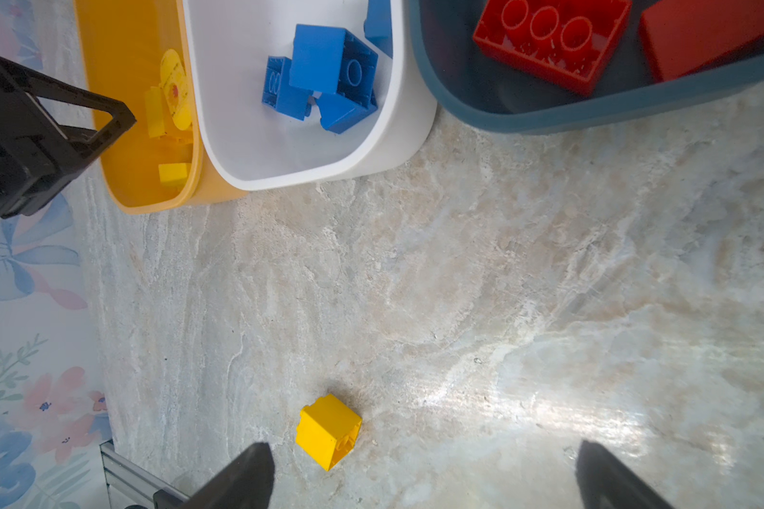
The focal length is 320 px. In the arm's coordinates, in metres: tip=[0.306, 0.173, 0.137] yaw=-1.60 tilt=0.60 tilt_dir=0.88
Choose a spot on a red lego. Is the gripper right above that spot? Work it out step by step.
Red lego: pixel (700, 26)
Where the gripper would land: (516, 341)
Error right in the picture ≈ 0.076 m
Error up in the picture ≈ 0.141 m
Picture right, in the arm's axes = (cos(yaw), sin(yaw)) = (cos(-1.60), sin(-1.60)) = (-0.029, -1.000)
Picture up, in the arm's axes = (-sin(yaw), cos(yaw)) = (1.000, -0.029)
Move = error right × picture right + error up × picture up = 0.076 × (-0.029, -1.000) + 0.141 × (1.000, -0.029) = (0.139, -0.080) m
New position = tip + move = (0.306, 0.173) + (0.139, -0.080) = (0.445, 0.093) m
Length of the move = √(0.139² + (-0.080)²) = 0.160 m
Lined up (within 0.02 m)? 0.160 ≥ 0.02, so no
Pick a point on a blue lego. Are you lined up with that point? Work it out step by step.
Blue lego: pixel (377, 26)
Where the gripper would land: (516, 341)
Error right in the picture ≈ -0.073 m
Error up in the picture ≈ 0.172 m
Picture right, in the arm's axes = (cos(yaw), sin(yaw)) = (cos(-1.60), sin(-1.60)) = (-0.029, -1.000)
Picture up, in the arm's axes = (-sin(yaw), cos(yaw)) = (1.000, -0.029)
Move = error right × picture right + error up × picture up = -0.073 × (-0.029, -1.000) + 0.172 × (1.000, -0.029) = (0.174, 0.068) m
New position = tip + move = (0.306, 0.173) + (0.174, 0.068) = (0.480, 0.241) m
Length of the move = √(0.174² + 0.068²) = 0.187 m
Lined up (within 0.02 m)? 0.187 ≥ 0.02, so no
